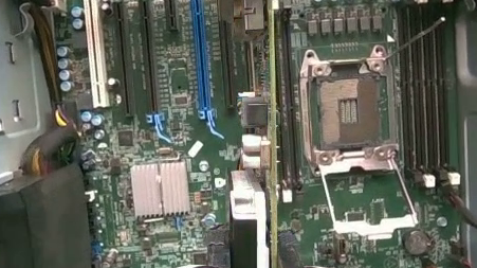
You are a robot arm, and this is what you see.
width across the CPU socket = 7.5 cm
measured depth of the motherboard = 33.6 cm
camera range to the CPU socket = 34.0 cm
